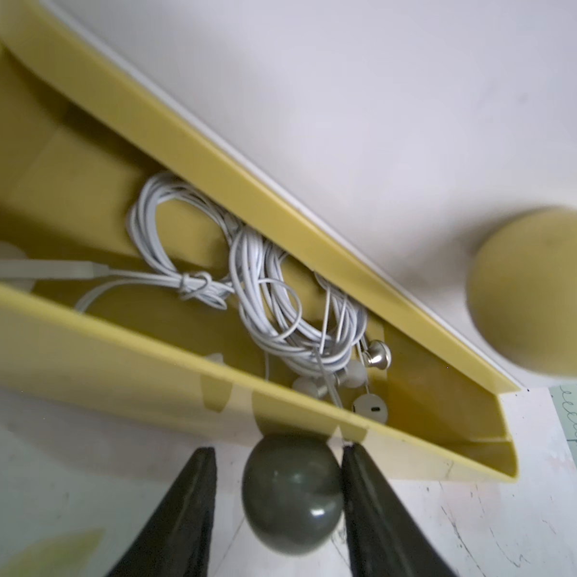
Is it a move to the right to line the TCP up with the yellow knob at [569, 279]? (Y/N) Y
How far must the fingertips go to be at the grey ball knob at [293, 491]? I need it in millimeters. 19 millimeters
